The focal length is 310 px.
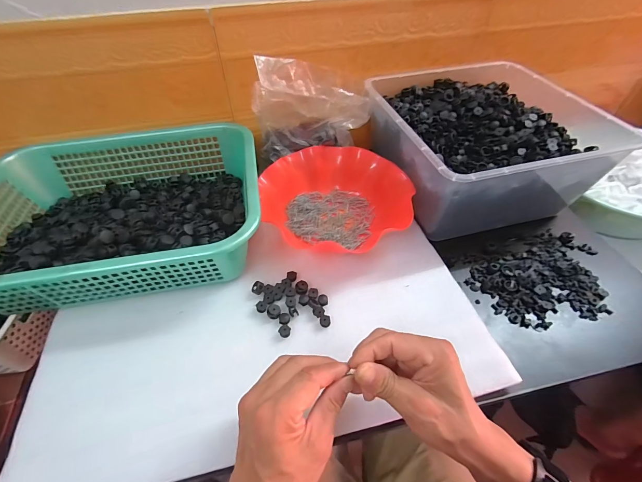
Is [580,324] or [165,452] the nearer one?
[165,452]

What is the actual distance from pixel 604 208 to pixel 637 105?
19.81 inches

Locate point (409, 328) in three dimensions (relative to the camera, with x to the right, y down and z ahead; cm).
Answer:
(10.9, 10.8, 38.8)

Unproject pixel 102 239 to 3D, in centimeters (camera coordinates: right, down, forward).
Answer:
(-26.1, -0.1, 36.9)

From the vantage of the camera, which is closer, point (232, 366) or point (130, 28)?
point (232, 366)

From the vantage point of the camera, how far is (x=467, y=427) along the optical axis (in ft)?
0.779

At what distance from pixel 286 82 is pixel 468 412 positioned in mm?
510

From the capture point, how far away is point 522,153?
496 millimetres

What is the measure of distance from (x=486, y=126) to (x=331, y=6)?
0.306 meters

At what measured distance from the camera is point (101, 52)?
43.7cm

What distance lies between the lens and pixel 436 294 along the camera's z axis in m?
0.412

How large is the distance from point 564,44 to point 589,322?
41.81 inches

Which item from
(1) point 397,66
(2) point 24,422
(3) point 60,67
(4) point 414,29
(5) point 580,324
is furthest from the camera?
(1) point 397,66

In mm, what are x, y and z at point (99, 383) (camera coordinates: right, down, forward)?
(-241, 155, 331)

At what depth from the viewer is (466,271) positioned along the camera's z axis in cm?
45.4

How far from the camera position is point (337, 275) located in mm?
433

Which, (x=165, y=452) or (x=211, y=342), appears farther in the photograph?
(x=211, y=342)

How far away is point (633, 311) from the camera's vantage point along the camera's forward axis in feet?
1.357

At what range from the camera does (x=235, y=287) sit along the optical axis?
417 millimetres

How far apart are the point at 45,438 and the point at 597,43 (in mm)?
1467

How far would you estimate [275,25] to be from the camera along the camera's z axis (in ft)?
1.563

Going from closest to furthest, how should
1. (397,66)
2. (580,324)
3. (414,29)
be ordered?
(580,324)
(414,29)
(397,66)

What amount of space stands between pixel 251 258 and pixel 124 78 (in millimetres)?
338
